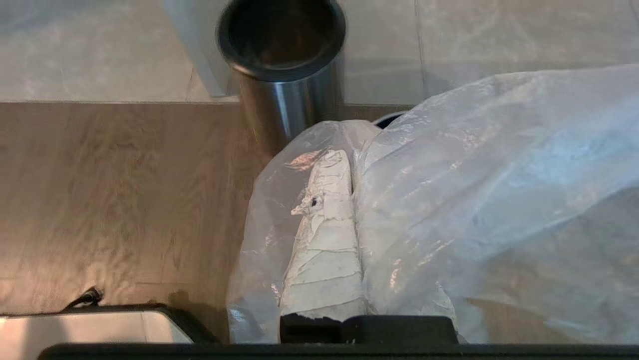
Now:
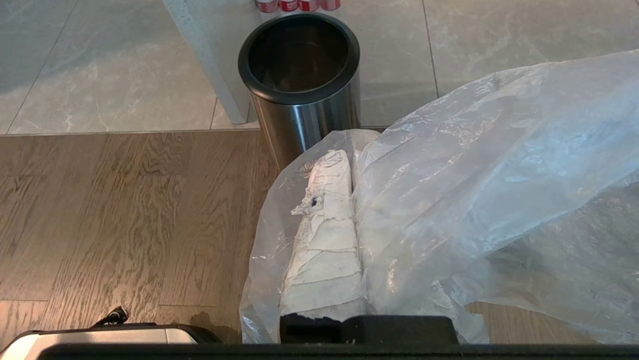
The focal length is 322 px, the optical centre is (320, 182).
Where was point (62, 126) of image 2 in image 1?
[22, 92]
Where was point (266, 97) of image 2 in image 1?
[247, 72]
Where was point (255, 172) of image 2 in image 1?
[235, 149]
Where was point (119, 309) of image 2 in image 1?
[92, 290]
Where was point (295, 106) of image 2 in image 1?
[278, 83]
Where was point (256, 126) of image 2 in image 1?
[236, 100]
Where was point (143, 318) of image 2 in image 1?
[119, 296]
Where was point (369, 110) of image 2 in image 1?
[353, 87]
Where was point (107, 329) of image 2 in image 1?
[81, 312]
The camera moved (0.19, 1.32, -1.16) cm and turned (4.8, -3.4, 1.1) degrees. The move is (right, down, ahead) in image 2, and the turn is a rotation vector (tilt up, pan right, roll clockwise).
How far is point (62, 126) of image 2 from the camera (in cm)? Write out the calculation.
Match in image 1: (22, 92)
Lens distortion: small
With the camera's turn undone = (22, 92) rotated by (-4.8, 3.4, -1.1) degrees = (59, 129)
Disparity in x = 59 - 62 = -3 px, too small to triangulate
Depth ≈ 93.0 cm
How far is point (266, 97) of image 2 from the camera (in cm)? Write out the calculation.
Match in image 1: (247, 72)
Lens distortion: small
With the camera's turn undone = (247, 72) rotated by (-4.8, 3.4, -1.1) degrees = (267, 104)
Disparity in y = 104 - 97 = 7 px, too small to triangulate
Depth ≈ 51.6 cm
